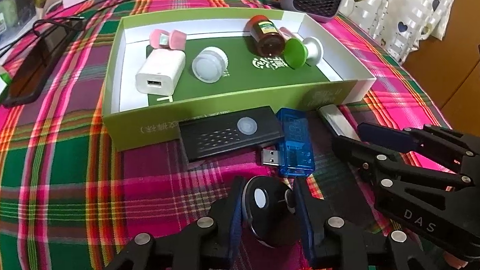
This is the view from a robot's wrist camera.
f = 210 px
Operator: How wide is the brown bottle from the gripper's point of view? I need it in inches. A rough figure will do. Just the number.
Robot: 1
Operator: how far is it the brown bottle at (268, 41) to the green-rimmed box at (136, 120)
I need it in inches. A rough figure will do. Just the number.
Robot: 6
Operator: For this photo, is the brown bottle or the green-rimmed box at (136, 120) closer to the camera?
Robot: green-rimmed box
